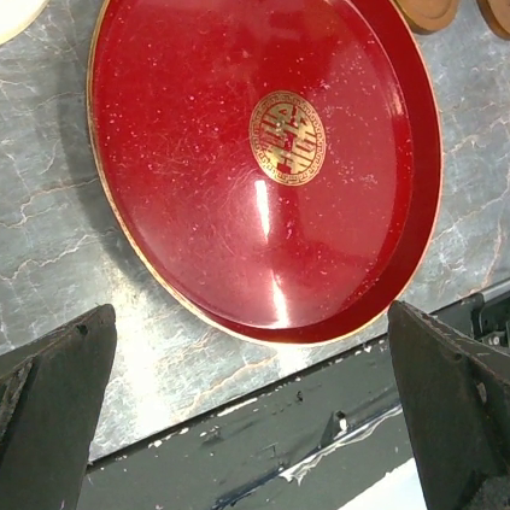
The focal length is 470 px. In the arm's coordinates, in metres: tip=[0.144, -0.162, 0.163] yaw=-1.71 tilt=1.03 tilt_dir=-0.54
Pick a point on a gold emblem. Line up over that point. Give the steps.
Gold emblem: at (286, 123)
Spot straight below the gripper: (108, 300)
Error right in the picture: about 0.126 m
Error up in the picture: about 0.128 m
Picture right, in the arm's axes = (cos(yaw), sin(yaw)) = (cos(-1.71), sin(-1.71)) = (-0.139, -0.990)
Picture up, in the arm's axes = (-sin(yaw), cos(yaw)) = (0.990, -0.139)
Move = error right * picture right + error up * picture up = 0.126 * (-0.139, -0.990) + 0.128 * (0.990, -0.139) = (0.109, -0.143) m
New position = tip + move = (0.144, -0.162) + (0.109, -0.143) = (0.253, -0.305) m
Distance to move = sqrt(0.109^2 + (-0.143)^2) = 0.180 m
Already lined up (within 0.02 m)? 0.180 >= 0.02, so no
